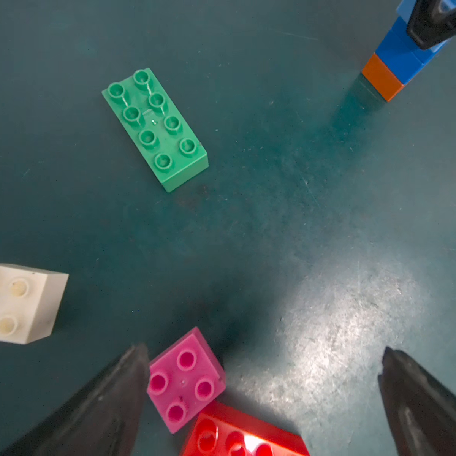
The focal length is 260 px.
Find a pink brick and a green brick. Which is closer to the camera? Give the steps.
Pink brick: pixel (186, 371), depth ≈ 12.6 cm
Green brick: pixel (166, 141), depth ≈ 14.8 cm
Comparison: 12.6 < 14.8
Answer: pink brick
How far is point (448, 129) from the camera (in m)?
0.200
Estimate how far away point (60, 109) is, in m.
0.158
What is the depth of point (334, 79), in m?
0.191
